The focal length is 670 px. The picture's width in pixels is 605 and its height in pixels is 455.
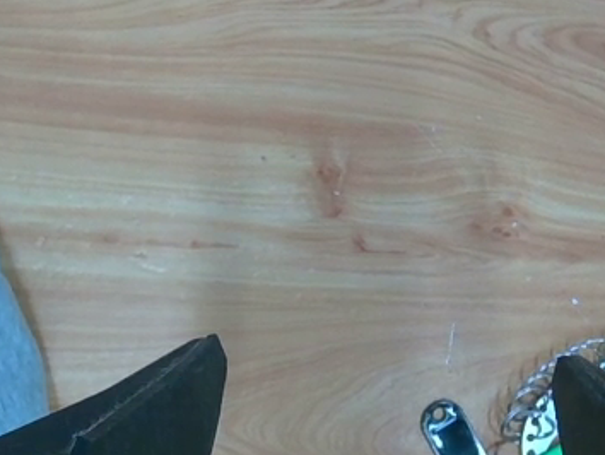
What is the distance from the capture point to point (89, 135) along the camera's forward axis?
0.316 metres

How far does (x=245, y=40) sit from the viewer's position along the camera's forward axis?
329 mm

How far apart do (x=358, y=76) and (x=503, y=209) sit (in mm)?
98

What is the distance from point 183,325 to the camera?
30.9cm

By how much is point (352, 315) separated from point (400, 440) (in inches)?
2.54

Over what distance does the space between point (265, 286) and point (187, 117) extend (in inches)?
3.38

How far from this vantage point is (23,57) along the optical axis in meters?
0.317

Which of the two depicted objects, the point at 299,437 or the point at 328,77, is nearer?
the point at 299,437

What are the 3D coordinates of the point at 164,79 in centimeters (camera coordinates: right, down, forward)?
(-6.2, -6.7, 32.3)

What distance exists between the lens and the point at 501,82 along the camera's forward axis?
34.1cm

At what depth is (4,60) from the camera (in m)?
0.316

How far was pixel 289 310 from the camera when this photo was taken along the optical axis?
31.4 cm

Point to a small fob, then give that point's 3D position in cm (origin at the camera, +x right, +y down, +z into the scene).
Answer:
[455, 443], at (7.4, 10.5, 31.0)

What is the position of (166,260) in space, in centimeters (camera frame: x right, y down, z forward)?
(-6.1, 1.6, 31.2)

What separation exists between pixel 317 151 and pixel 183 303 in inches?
3.73

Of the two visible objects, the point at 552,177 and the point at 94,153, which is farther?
the point at 552,177

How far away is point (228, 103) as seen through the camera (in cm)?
32.4
